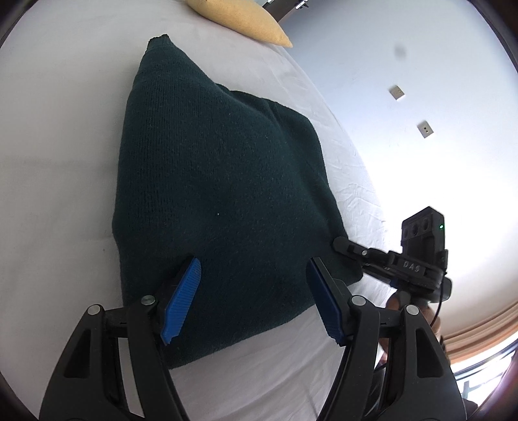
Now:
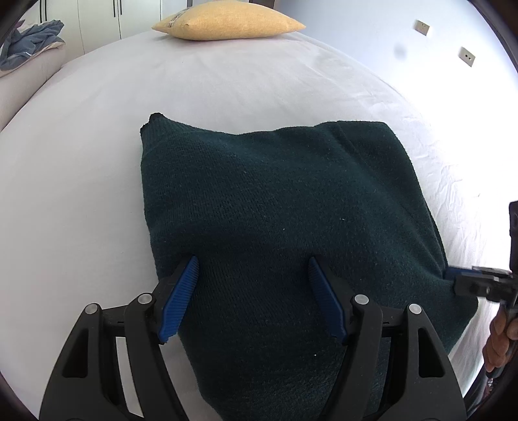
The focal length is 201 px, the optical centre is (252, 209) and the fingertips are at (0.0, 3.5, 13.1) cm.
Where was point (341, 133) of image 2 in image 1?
[275, 107]
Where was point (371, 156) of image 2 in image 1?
[291, 129]
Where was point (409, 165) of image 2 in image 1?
[318, 148]
